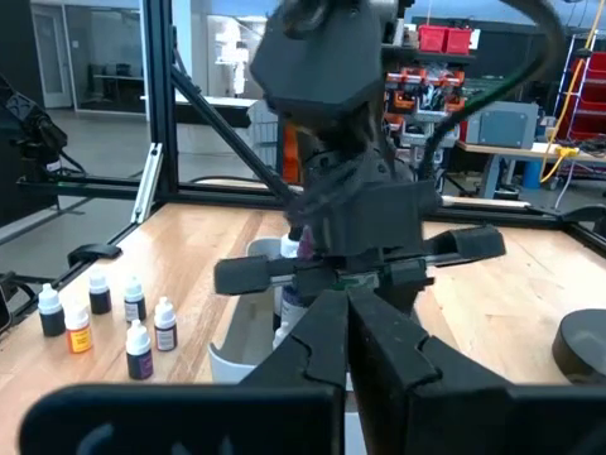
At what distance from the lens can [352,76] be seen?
0.201 metres

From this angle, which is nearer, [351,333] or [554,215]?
[351,333]

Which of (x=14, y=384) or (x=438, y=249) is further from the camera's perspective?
(x=14, y=384)

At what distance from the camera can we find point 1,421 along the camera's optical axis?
0.281m

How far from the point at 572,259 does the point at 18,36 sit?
3177mm

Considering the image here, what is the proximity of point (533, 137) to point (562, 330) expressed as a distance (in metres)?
2.105

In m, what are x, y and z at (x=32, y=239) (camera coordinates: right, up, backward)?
(-1.728, -0.076, -2.598)

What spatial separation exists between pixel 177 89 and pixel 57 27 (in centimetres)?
458.8

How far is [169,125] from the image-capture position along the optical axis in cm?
70.2

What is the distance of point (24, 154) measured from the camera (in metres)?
0.734

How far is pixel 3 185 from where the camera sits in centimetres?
255.5

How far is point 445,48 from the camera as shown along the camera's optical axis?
2105mm

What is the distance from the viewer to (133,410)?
3.6 cm

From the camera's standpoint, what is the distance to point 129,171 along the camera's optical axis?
3178mm

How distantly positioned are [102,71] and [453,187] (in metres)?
3.839

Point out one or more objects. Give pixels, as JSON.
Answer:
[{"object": "tray", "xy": [230, 370]}]

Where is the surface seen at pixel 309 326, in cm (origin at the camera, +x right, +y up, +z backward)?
(0.1, -1.9, -7.9)
